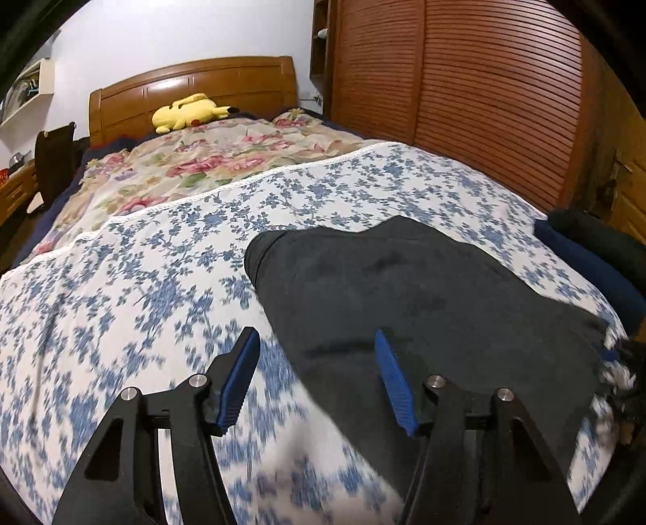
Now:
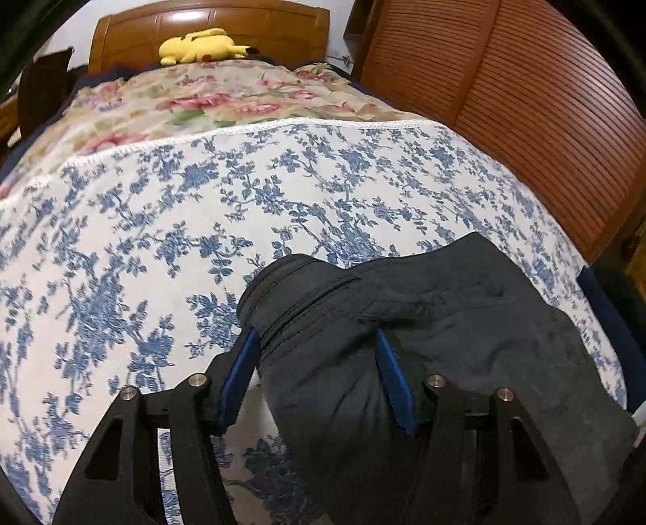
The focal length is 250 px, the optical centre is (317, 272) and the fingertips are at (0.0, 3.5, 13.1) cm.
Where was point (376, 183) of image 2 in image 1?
[335, 203]
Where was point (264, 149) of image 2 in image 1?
[255, 196]
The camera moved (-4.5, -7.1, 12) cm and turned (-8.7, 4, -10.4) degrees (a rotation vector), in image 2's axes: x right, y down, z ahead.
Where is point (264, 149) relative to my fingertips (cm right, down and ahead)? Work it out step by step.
In image 1: (255, 196)
Lens distortion: too large to triangulate
Estimated depth ≈ 28.5 cm
Right of the camera ≈ -6.7 cm
Down from the camera ≈ -15.6 cm
Offset = (right, down, depth) − fingertips = (-6.7, -15.6, 28.5) − (0.0, 3.5, 13.1) = (-6.7, -19.1, 15.4) cm
Between the fingers? no
